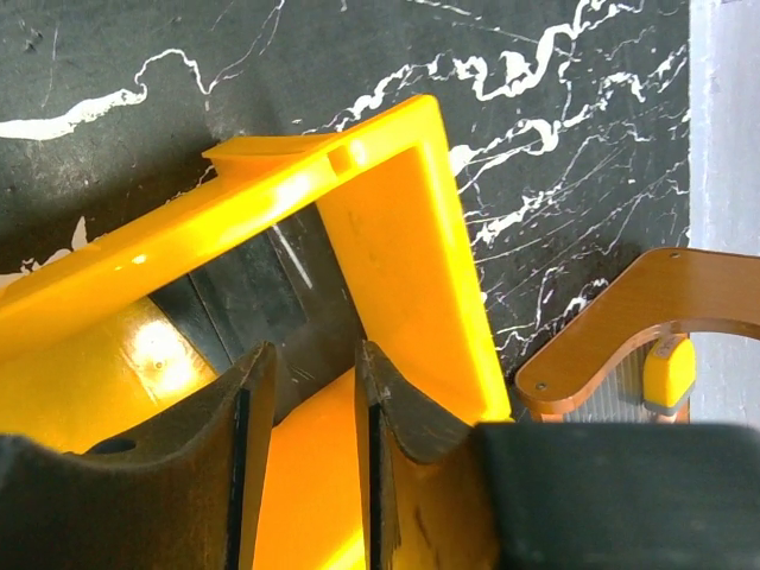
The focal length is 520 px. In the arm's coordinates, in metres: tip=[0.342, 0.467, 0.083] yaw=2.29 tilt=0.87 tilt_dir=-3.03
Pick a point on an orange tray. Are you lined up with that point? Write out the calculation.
Orange tray: pixel (405, 236)
Where the gripper would land if it went straight down: (231, 312)
Error right in the picture ≈ 0.034 m
Error up in the picture ≈ 0.031 m
Picture right, in the arm's axes = (cos(yaw), sin(yaw)) = (cos(2.29), sin(2.29)) = (-0.659, 0.752)
Picture up, in the arm's axes = (-sin(yaw), cos(yaw)) = (-0.752, -0.659)
Move = error right · picture right + error up · picture up = 0.034 · (-0.659, 0.752) + 0.031 · (-0.752, -0.659) = (-0.046, 0.005) m
New position = tip + move = (0.342, 0.467) + (-0.046, 0.005) = (0.296, 0.472) m
Length of the move = √((-0.046)² + 0.005²) = 0.046 m
Lined up (within 0.02 m)? 0.046 ≥ 0.02, so no
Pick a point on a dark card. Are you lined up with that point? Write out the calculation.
Dark card: pixel (245, 285)
Where the gripper would land if it went straight down: (231, 312)
Error right in the picture ≈ 0.006 m
Error up in the picture ≈ 0.010 m
Picture right, in the arm's axes = (cos(yaw), sin(yaw)) = (cos(2.29), sin(2.29)) = (-0.659, 0.752)
Picture up, in the arm's axes = (-sin(yaw), cos(yaw)) = (-0.752, -0.659)
Move = error right · picture right + error up · picture up = 0.006 · (-0.659, 0.752) + 0.010 · (-0.752, -0.659) = (-0.011, -0.002) m
New position = tip + move = (0.342, 0.467) + (-0.011, -0.002) = (0.331, 0.465) m
Length of the move = √((-0.011)² + (-0.002)²) = 0.011 m
Lined up (within 0.02 m)? 0.011 < 0.02, so yes
